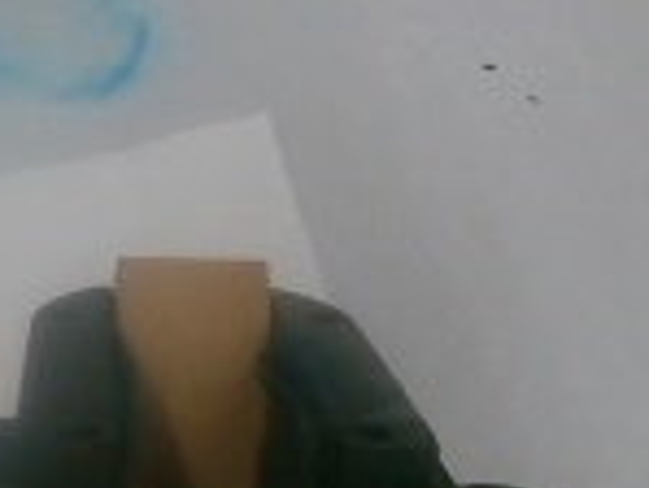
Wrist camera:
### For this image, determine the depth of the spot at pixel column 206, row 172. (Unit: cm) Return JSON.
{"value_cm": 21.3}

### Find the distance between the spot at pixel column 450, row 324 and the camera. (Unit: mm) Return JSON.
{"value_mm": 212}

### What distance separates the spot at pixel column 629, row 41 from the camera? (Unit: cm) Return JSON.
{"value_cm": 25.9}

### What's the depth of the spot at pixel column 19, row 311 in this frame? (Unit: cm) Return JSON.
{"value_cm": 18.7}

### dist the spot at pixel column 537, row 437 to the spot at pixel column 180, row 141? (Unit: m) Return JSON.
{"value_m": 0.099}

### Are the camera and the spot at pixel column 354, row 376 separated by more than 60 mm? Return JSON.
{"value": true}

